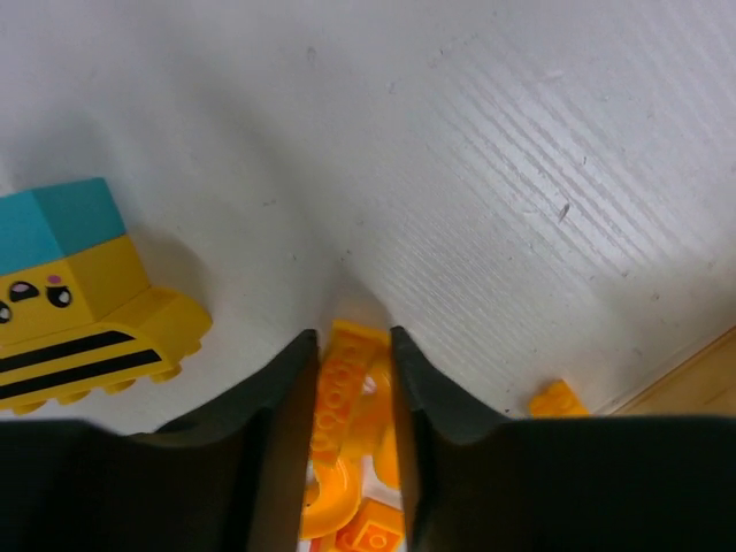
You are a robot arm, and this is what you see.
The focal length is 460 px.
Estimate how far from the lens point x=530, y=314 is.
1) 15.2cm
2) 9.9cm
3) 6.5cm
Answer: 1
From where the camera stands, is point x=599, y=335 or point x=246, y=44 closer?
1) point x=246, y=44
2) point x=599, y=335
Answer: 1
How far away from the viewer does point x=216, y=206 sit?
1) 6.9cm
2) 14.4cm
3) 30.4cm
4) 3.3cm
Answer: 2
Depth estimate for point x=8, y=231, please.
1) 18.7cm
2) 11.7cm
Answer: 2
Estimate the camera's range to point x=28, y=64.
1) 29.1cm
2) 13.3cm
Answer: 2
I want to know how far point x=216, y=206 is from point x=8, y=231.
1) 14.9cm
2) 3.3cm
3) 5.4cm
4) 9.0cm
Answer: 3
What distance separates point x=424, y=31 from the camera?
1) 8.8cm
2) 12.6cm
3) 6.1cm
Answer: 2
